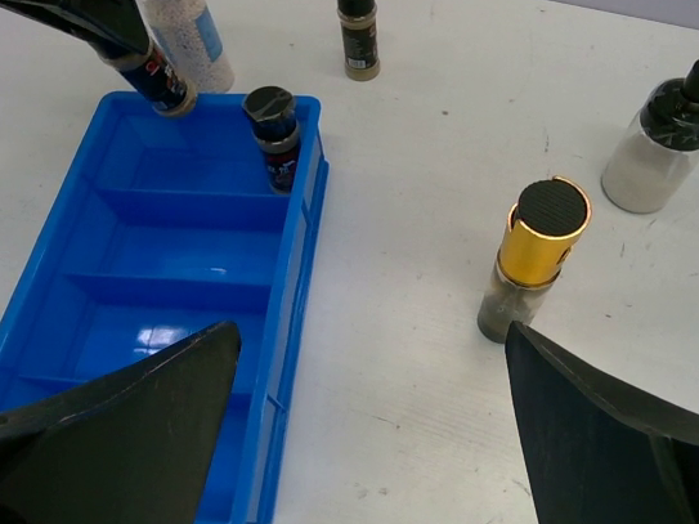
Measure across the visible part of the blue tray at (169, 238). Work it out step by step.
Physical size ≈ 20.8 cm
Edges: (19, 282), (302, 327)
Apparent size = √((302 − 19)² + (327 − 282)²) = 287 px
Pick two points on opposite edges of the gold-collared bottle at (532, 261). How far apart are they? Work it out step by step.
Physical size ≈ 4.3 cm
Edges: (501, 243), (558, 276)
Apparent size = √((558 − 501)² + (276 − 243)²) = 66 px
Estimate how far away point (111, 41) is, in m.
0.329
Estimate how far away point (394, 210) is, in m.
0.484
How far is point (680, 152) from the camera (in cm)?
40.3
